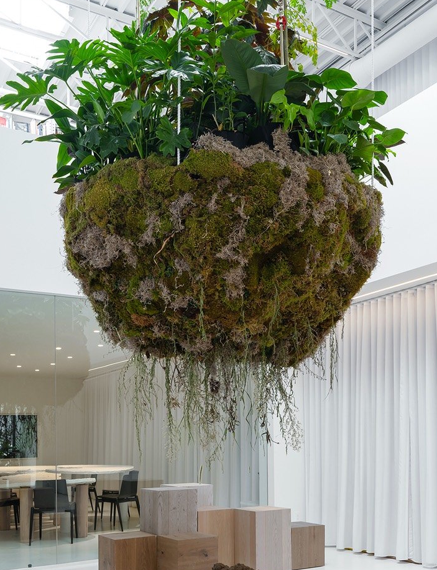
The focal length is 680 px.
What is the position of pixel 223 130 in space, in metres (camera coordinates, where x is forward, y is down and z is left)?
(2.01, -0.45, -0.02)

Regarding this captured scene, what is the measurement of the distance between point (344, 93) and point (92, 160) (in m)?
0.81

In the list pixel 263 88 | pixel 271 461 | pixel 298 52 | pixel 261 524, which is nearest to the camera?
pixel 263 88

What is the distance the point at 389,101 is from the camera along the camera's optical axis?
8706mm

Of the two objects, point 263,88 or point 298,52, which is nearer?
point 263,88

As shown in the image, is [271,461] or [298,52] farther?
[271,461]

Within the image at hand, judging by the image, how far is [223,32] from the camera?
2072mm

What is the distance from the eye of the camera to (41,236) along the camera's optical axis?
6734 millimetres

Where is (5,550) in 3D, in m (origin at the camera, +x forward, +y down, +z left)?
(6.15, 2.41, 1.93)

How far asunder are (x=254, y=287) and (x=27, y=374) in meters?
4.95

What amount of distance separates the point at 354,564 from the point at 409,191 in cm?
355

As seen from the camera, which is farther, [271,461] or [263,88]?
[271,461]

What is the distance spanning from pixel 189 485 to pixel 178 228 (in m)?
5.27

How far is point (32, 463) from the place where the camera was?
6.37 m

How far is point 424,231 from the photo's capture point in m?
5.83

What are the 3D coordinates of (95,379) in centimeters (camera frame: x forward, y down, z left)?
(676, 94, 122)

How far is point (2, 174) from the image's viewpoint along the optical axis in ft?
21.7

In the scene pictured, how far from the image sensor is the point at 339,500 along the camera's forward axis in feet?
23.7

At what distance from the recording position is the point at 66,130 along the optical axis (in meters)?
2.23

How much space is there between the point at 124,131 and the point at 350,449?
5.84 metres

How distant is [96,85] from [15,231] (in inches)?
181

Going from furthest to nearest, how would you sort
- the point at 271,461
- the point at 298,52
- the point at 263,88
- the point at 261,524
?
the point at 271,461 > the point at 261,524 > the point at 298,52 > the point at 263,88

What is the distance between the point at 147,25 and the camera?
236 centimetres
